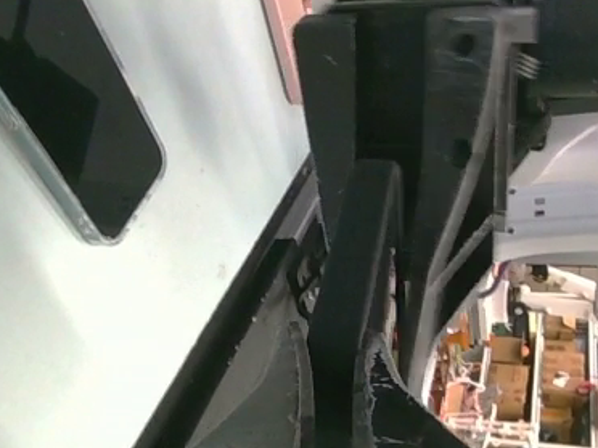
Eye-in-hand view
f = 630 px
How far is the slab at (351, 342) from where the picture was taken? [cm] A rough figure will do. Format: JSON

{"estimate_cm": 13}

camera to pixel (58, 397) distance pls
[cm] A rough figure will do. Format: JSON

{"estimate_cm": 30}

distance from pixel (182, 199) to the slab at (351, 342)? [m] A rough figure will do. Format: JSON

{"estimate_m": 0.29}

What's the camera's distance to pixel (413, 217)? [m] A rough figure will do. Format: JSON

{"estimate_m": 0.20}

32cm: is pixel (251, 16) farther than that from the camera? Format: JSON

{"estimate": true}

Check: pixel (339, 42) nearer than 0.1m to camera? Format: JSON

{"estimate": false}

